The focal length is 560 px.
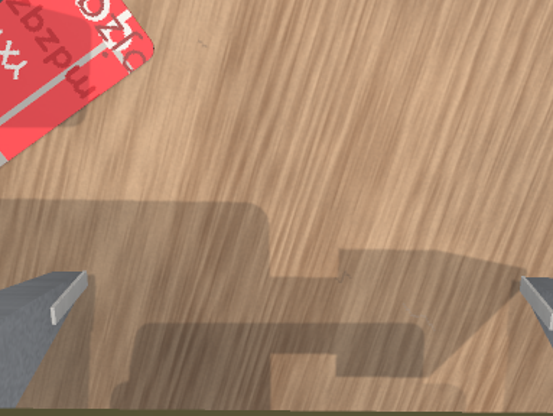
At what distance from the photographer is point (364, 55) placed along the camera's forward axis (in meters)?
0.124

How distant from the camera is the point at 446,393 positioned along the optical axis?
0.150 metres

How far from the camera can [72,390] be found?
0.156 m

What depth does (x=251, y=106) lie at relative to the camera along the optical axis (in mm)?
129

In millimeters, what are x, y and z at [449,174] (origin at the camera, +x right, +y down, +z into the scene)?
(42, -8, 131)

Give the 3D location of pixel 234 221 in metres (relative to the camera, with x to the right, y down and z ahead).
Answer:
(-0.010, 0.003, 0.138)

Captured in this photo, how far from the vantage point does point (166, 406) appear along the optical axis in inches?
6.14

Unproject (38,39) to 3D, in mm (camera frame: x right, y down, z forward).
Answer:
(-53, -38, 126)

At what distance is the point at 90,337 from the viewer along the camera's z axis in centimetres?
15.0

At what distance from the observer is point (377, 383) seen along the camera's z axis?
0.150 meters

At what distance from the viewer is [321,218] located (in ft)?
0.449

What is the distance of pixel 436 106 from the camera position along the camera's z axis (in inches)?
4.98
